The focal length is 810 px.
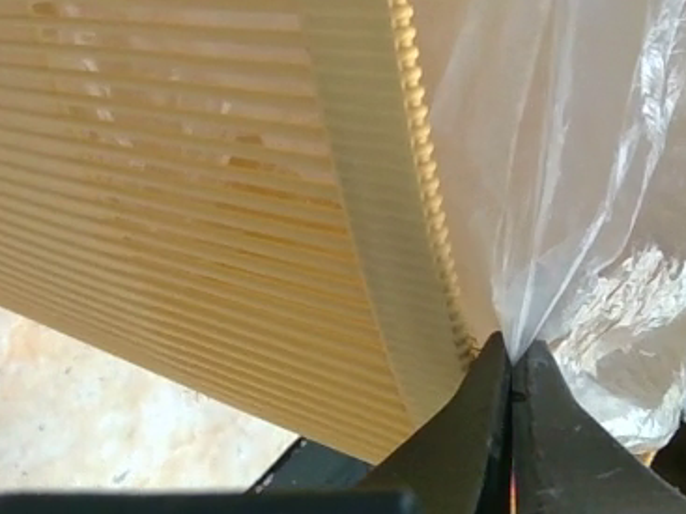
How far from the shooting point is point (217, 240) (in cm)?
18.6

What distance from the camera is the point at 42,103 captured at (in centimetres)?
20.7

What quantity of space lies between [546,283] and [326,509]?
0.113 metres

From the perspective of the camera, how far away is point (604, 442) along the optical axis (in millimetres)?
91

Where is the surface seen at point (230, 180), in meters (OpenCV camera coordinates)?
(-0.022, -0.016, 0.172)

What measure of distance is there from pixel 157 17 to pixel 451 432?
10.4cm

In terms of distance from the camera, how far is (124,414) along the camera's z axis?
1.538ft

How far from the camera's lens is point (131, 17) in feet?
0.549

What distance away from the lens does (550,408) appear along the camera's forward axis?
10.5 cm

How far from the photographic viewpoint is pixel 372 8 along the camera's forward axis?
0.380 ft

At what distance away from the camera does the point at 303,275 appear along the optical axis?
6.73 inches

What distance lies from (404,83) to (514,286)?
0.043m

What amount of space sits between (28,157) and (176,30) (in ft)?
0.275

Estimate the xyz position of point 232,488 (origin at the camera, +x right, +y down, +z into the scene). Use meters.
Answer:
(-0.067, 0.148, 0.542)

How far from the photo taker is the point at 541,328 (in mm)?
139

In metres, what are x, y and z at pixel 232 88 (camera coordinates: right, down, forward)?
(-0.020, -0.031, 0.158)
